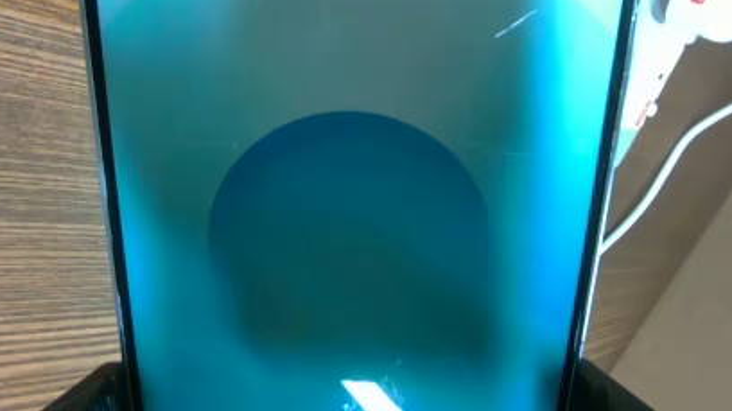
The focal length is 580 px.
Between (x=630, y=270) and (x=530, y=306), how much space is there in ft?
1.991

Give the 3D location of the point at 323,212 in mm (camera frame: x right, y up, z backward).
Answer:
(-6, -1, -86)

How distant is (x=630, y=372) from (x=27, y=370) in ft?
2.487

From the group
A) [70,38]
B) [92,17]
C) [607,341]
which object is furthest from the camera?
[607,341]

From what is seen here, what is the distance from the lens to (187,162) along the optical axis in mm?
83

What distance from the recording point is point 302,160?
0.274ft

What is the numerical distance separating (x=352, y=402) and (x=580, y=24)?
2.59 inches

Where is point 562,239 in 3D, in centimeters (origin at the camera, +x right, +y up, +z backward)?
(2.8, -0.5, -8.6)

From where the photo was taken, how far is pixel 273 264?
0.088 m

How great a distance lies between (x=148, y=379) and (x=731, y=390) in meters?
0.796

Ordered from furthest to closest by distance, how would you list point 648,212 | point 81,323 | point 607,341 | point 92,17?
1. point 607,341
2. point 648,212
3. point 81,323
4. point 92,17

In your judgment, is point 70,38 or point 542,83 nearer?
point 542,83

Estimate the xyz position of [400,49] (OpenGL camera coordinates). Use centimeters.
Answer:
(0.5, 2.1, -7.9)

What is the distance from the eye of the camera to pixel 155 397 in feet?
0.305

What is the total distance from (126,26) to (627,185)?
0.508m

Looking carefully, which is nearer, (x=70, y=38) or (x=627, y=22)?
(x=627, y=22)

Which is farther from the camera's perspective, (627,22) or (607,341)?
(607,341)

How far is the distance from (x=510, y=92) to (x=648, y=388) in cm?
81.9

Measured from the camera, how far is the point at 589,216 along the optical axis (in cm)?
8.5

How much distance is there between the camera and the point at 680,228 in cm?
66.9

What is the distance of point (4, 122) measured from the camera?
0.607 feet

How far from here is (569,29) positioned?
7.8 centimetres

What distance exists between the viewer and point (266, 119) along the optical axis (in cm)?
8.2
